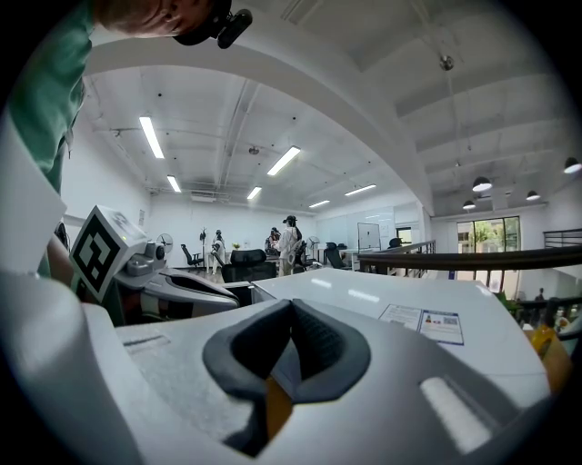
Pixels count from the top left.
Q1. For this photo, is pixel column 219, row 117 or pixel column 234, row 134 closer to the camera?
A1. pixel column 219, row 117

Q2. Which of pixel column 204, row 153 or pixel column 190, row 142 is the shorter distance from the camera?
A2. pixel column 190, row 142

Q3. From where this photo was taken, how far away is pixel column 333, row 249 in feet?
A3. about 8.4 feet

Q4. Where along the depth axis is pixel column 305, row 144, counting from the camera in feet?
A4. about 9.3 feet

Q5. Where along the depth axis is pixel column 402, row 266, counting from the camera in feet?
A5. about 2.2 feet

